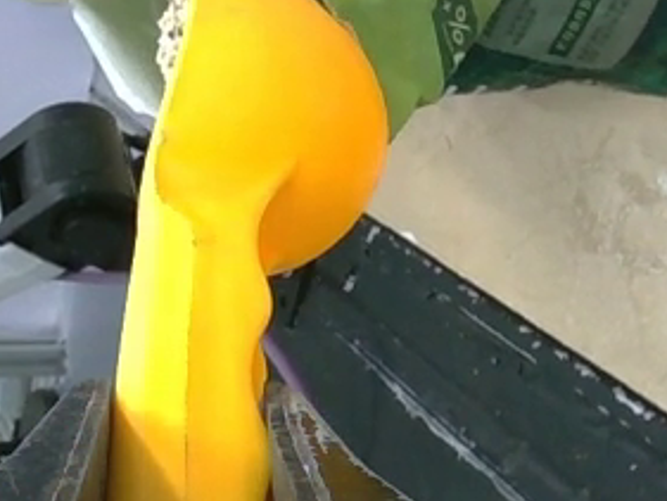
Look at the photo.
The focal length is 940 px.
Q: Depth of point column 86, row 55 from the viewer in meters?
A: 0.812 metres
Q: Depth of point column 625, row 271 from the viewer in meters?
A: 0.357 metres
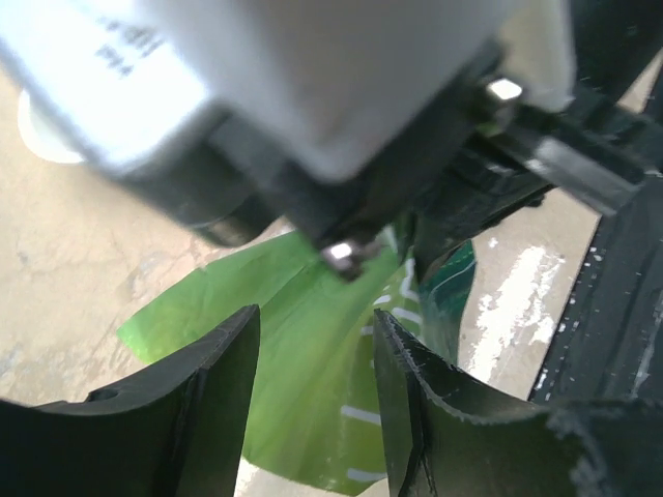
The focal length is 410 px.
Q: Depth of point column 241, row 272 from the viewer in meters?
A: 0.204 metres
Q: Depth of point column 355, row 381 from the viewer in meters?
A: 0.154 metres
